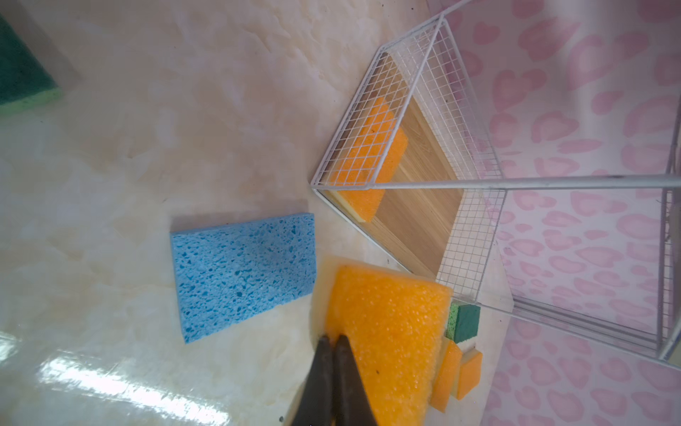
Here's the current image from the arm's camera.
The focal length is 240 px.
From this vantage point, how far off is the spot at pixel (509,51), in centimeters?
I'd estimate 37.9 cm.

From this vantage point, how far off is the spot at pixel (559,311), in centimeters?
I'd estimate 74.7 cm.

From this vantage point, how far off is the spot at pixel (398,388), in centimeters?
I'd estimate 9.9 cm.

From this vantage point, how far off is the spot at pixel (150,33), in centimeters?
I'd estimate 16.1 cm.

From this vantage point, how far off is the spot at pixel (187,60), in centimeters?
I'd estimate 17.5 cm.

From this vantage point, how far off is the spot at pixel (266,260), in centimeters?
I'd estimate 21.0 cm.

